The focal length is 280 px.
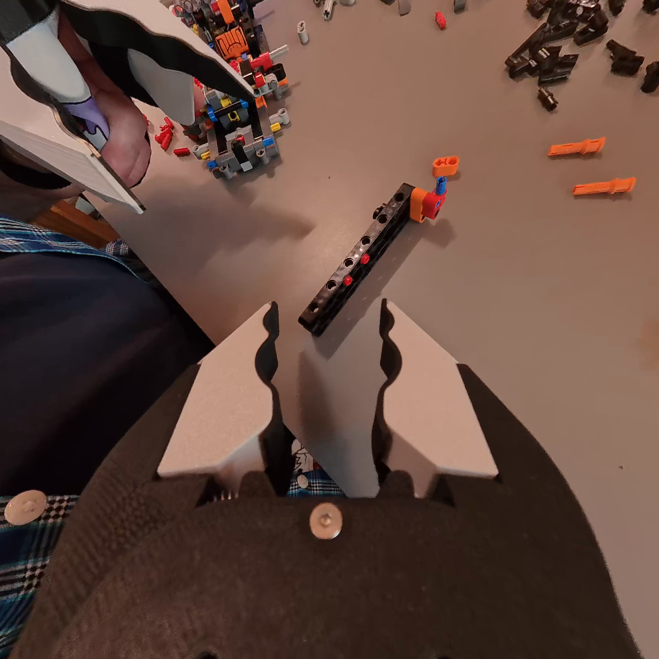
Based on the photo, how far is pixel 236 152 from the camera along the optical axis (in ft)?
0.700

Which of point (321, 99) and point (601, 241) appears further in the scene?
point (321, 99)

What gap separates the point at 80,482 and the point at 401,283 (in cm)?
18.5

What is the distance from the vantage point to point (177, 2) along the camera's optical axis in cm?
21.7

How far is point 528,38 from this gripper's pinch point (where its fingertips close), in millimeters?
229

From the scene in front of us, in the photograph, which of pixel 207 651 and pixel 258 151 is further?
pixel 258 151

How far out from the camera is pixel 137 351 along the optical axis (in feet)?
0.573

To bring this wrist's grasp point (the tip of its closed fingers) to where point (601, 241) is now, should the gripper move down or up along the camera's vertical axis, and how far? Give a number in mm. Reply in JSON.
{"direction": "up", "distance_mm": 32}

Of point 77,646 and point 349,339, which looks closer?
point 77,646

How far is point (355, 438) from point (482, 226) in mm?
145

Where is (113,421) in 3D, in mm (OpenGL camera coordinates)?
(-113, -48, -145)

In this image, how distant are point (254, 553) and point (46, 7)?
0.832ft

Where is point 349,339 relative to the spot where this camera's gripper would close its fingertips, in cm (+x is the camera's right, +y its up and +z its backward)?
(1.2, -2.1, -1.7)

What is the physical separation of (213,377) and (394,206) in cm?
13.6

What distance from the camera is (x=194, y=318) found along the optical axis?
0.205m

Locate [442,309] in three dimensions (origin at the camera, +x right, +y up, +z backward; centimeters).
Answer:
(6.5, 1.2, -16.0)

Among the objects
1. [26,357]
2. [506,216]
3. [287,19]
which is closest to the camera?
[26,357]

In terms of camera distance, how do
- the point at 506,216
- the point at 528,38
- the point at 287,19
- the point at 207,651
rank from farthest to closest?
the point at 287,19, the point at 528,38, the point at 506,216, the point at 207,651

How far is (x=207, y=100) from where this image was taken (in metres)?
0.220

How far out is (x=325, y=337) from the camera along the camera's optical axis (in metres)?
0.174

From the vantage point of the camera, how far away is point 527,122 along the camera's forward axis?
0.176m

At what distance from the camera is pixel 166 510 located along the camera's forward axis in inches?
2.12

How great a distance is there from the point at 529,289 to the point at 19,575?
24.0 centimetres

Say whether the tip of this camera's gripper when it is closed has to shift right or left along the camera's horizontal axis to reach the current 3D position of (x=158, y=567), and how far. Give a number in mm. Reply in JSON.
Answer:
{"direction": "left", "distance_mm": 28}

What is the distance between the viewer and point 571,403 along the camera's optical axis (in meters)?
0.132

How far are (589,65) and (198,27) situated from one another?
29.4 centimetres

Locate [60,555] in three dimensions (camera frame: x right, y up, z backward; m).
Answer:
(-0.047, -0.039, -0.048)
